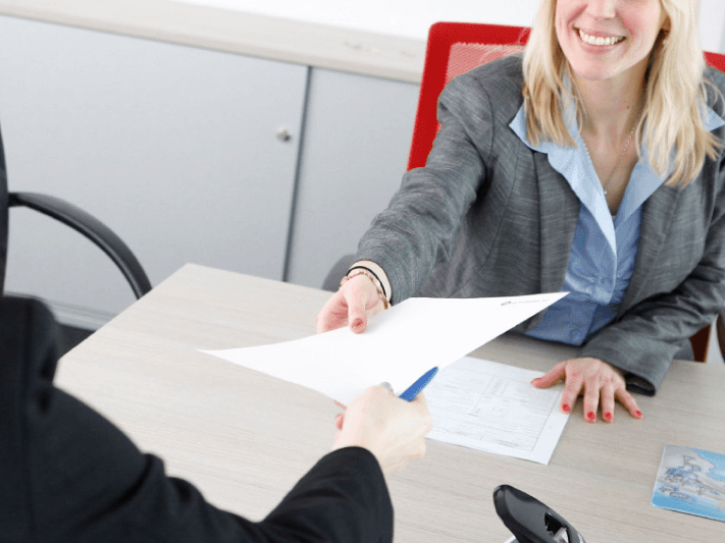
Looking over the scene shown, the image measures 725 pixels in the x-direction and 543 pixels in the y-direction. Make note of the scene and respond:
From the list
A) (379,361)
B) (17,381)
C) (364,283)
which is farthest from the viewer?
(364,283)

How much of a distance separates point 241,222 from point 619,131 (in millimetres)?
1382

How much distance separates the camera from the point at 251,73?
302 cm

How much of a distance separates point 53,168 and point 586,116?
66.2 inches

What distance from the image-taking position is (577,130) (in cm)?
192

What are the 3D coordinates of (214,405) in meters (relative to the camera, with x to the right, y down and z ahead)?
(-0.19, 0.17, 1.53)

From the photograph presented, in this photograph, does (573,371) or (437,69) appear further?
(437,69)

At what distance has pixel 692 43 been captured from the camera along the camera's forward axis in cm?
191

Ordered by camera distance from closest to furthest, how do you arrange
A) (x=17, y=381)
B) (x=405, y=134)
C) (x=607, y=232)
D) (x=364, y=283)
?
(x=17, y=381) < (x=364, y=283) < (x=607, y=232) < (x=405, y=134)

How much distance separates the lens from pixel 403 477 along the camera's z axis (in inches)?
55.7

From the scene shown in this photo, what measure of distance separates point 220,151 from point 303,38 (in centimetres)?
40

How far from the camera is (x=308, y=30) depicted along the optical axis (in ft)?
11.1

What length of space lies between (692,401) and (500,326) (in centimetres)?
62

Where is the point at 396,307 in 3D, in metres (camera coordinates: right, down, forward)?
(0.04, 0.04, 1.37)

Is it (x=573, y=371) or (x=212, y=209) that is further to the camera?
(x=212, y=209)

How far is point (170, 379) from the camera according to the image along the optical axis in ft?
5.21

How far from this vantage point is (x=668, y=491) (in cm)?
146

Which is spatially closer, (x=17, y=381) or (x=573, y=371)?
(x=17, y=381)

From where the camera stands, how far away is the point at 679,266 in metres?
1.94

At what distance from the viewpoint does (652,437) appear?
5.27 feet

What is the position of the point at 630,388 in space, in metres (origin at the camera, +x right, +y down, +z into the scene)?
(0.37, 0.16, 1.73)

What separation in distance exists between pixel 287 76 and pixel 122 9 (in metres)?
0.55

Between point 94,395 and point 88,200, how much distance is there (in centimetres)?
174
